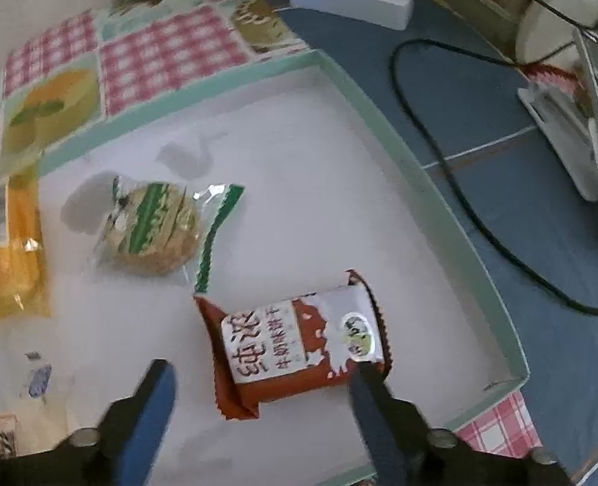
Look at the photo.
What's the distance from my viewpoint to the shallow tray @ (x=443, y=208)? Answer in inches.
6.7
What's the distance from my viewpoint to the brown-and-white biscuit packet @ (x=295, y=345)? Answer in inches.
5.7
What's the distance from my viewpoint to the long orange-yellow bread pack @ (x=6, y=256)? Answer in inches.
6.2
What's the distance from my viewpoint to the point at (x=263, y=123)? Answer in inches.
9.2
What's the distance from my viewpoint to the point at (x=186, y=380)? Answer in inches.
6.4
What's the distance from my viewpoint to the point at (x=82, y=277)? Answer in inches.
7.4
